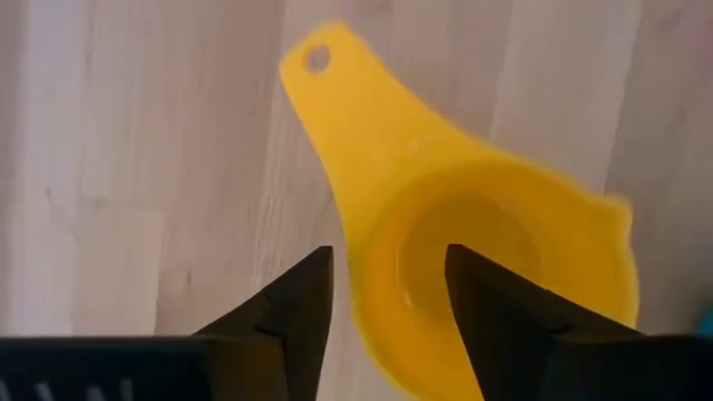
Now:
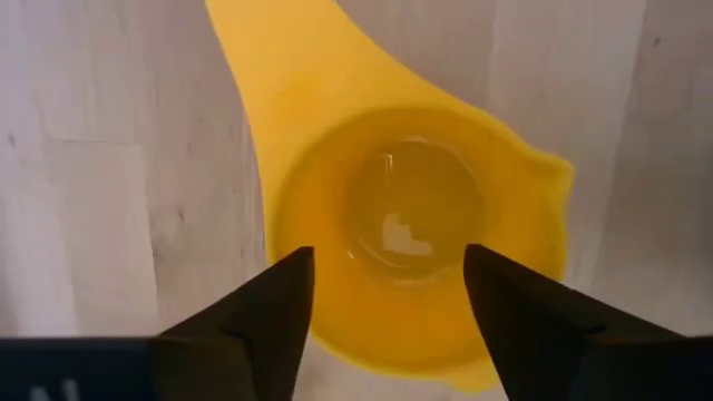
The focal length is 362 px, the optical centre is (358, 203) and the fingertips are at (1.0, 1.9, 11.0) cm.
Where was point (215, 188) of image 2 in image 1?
[225, 258]
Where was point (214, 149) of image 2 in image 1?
[231, 225]
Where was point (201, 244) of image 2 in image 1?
[203, 306]
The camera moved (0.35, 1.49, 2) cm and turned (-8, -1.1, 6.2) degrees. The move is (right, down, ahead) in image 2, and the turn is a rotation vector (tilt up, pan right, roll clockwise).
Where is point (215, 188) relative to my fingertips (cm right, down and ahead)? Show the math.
Same point in image 1: (225, 258)
Lens distortion: small
Without the rotation = (225, 258) rotated by (8, 1.1, -6.2) degrees = (238, 220)
Parallax in y = 220 - 188 = 32 px
Pixels from centre = 220 - 203 = 17 px
Depth = (focal length * move down - pixels from centre * move ahead) / parallax = (362 * 1.49 - 17 * 2) / 32 = (539.38 - 34) / 32 = 505.38 / 32 = 15.8 cm
Right of the camera = (x - centre x) * depth / focal length = (215 - 358) * 15.8 / 362 = -6.2 cm
Down from the camera = (y - centre y) * depth / focal length = (188 - 203) * 15.8 / 362 = -0.7 cm
From the fingertips = (right, down, depth) - fingertips = (-6.2, -0.7, 15.8) - (1.0, 1.9, 11.0) = (-7.2, -2.6, 4.8) cm
Between the fingers? no
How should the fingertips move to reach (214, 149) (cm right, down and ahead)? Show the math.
Same point in image 1: (231, 225)
Lens distortion: small
Without the rotation = (231, 225) rotated by (8, 1.1, -6.2) degrees = (239, 188)
Parallax in y = 188 - 149 = 39 px
Pixels from centre = 188 - 203 = -15 px
Depth = (focal length * move down - pixels from centre * move ahead) / parallax = (362 * 1.49 - (-15) * 2) / 39 = (539.38 - (-30)) / 39 = 569.38 / 39 = 14.6 cm
Right of the camera = (x - centre x) * depth / focal length = (214 - 358) * 14.6 / 362 = -5.8 cm
Down from the camera = (y - centre y) * depth / focal length = (149 - 203) * 14.6 / 362 = -2.2 cm
From the fingertips = (right, down, depth) - fingertips = (-5.8, -2.2, 14.6) - (1.0, 1.9, 11.0) = (-6.8, -4.1, 3.6) cm
Between the fingers? no
